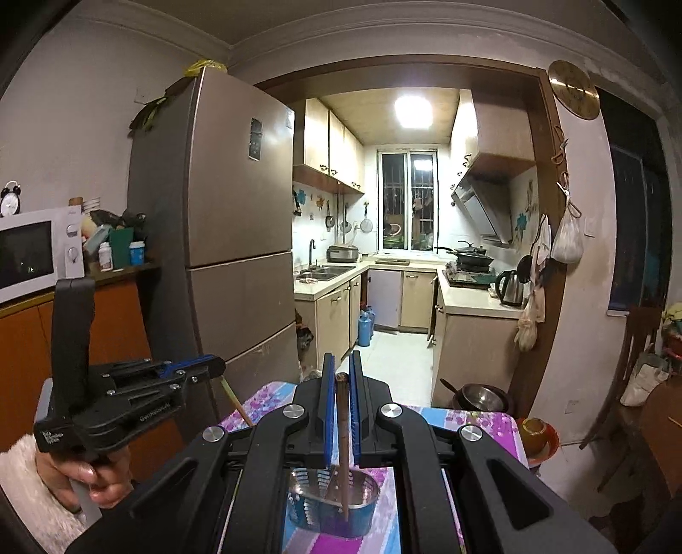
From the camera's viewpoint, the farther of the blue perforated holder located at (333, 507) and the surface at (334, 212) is the surface at (334, 212).
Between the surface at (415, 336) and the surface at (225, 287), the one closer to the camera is the surface at (225, 287).
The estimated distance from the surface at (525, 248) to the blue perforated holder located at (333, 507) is 1.8m.
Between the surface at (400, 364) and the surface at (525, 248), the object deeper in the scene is the surface at (400, 364).
